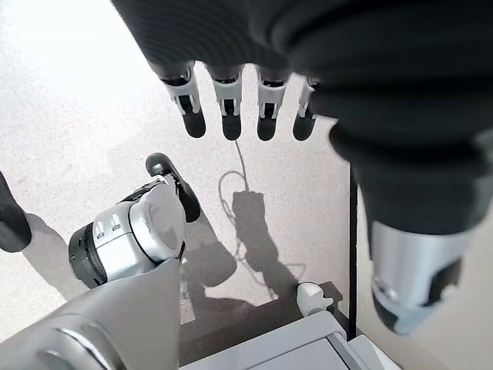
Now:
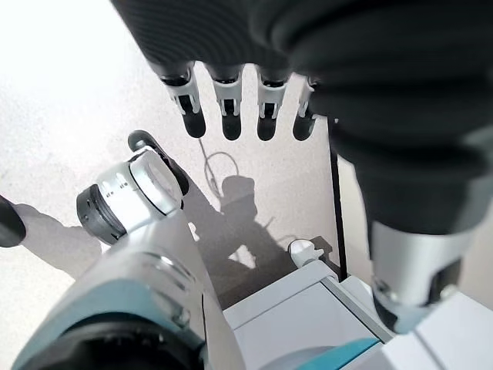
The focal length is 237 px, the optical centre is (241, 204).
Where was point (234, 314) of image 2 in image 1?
[226, 361]
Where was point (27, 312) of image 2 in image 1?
[16, 320]
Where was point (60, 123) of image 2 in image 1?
[84, 138]
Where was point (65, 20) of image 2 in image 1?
[106, 44]
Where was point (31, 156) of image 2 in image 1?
[51, 165]
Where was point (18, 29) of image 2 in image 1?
[60, 48]
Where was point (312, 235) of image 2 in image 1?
[322, 278]
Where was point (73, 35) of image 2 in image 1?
[111, 58]
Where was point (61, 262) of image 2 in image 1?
[59, 274]
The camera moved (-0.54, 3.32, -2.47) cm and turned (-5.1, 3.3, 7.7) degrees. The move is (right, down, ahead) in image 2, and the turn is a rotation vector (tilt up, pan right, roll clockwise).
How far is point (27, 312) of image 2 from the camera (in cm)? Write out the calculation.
Match in image 1: (16, 320)
Lens distortion: too large to triangulate
Estimated depth ≈ 62.7 cm
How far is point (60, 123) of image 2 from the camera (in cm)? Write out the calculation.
Match in image 1: (84, 138)
Lens distortion: too large to triangulate
Estimated depth ≈ 55.2 cm
